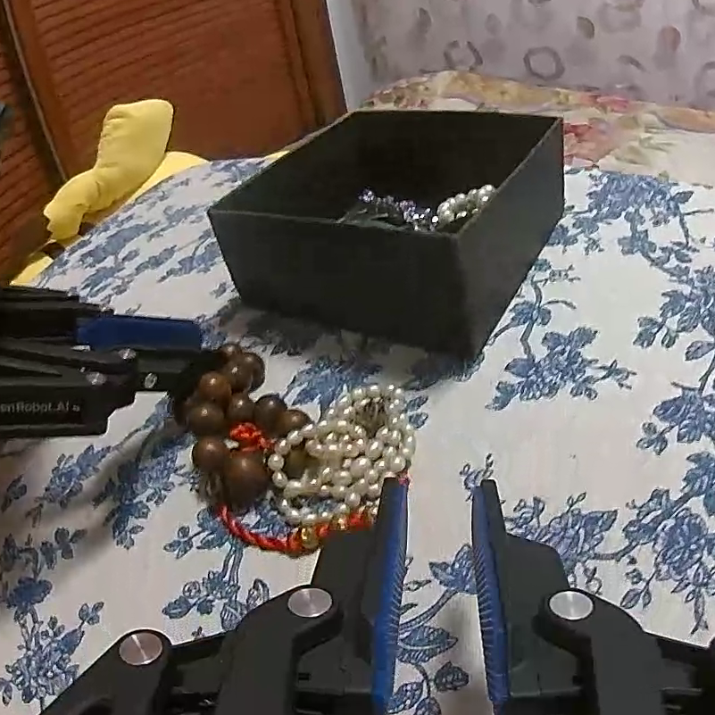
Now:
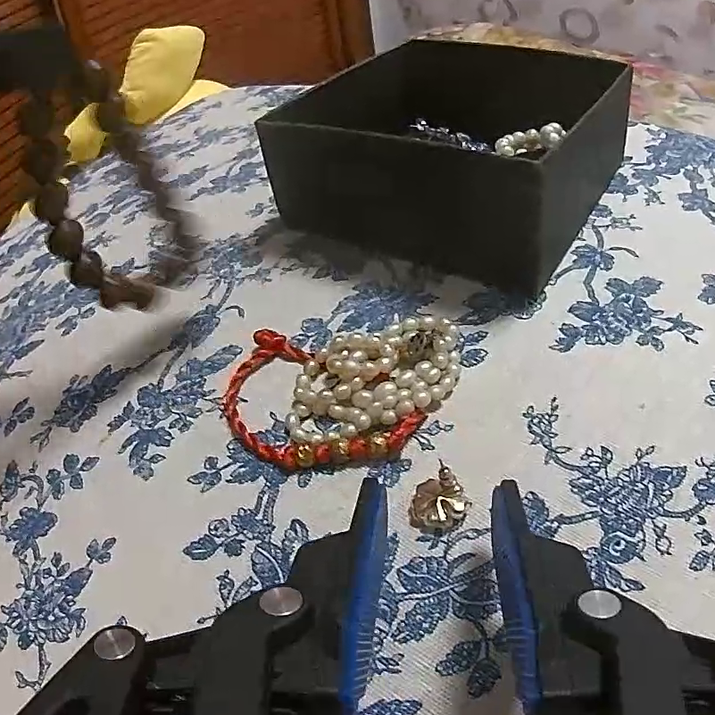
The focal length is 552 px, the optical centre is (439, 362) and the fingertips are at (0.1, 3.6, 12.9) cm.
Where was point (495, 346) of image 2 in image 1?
[435, 409]
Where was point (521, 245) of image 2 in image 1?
[452, 313]
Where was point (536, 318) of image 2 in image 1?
[475, 379]
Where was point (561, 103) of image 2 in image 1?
[499, 161]
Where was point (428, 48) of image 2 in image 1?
[369, 120]
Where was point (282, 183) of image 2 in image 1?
[237, 266]
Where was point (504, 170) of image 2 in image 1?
[428, 244]
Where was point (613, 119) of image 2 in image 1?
[544, 174]
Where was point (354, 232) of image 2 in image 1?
[306, 308]
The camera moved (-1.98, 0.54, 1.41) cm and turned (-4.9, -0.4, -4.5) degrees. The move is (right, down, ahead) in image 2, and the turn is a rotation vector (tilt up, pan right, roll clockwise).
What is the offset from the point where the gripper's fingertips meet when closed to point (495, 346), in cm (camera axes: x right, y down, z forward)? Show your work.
Match in image 1: (435, 409)
Lens distortion: small
With the camera's turn undone = (435, 409) rotated by (4.9, 0.4, 4.5) degrees = (437, 361)
Parallax in x = 437 − 495 = -58 px
Pixels from centre = 437 − 439 = -2 px
Depth = (focal length × move right − pixels from centre × move ahead) / parallax = (552 × (-1.98) − (-2) × 1.41) / (-58) = (-1092.96 − (-2.82)) / (-58) = -1090.14 / (-58) = 18.8 cm
Right of the camera = (x − centre x) × depth / focal length = (495 − 439) × 18.8 / 552 = 1.9 cm
Down from the camera = (y − centre y) × depth / focal length = (346 − 362) × 18.8 / 552 = -0.5 cm
From the fingertips = (right, down, depth) − fingertips = (1.9, -0.5, 18.8) − (0.1, 3.6, 12.9) = (1.8, -4.1, 5.9) cm
Is that point where the fingertips would close? no
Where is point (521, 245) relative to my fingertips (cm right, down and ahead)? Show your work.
Match in image 1: (452, 313)
Lens distortion: small
With the camera's turn undone = (452, 313) rotated by (4.9, 0.4, 4.5) degrees = (462, 266)
Parallax in x = 462 − 521 = -59 px
Pixels from centre = 462 − 439 = 23 px
Depth = (focal length × move right − pixels from centre × move ahead) / parallax = (552 × (-1.98) − 23 × 1.41) / (-59) = (-1092.96 − 32.43) / (-59) = -1125.39 / (-59) = 19.1 cm
Right of the camera = (x − centre x) × depth / focal length = (521 − 439) × 19.1 / 552 = 2.8 cm
Down from the camera = (y − centre y) × depth / focal length = (245 − 362) × 19.1 / 552 = -4.0 cm
From the fingertips = (right, down, depth) − fingertips = (2.8, -4.0, 19.1) − (0.1, 3.6, 12.9) = (2.7, -7.6, 6.2) cm
Is that point where the fingertips would close? no
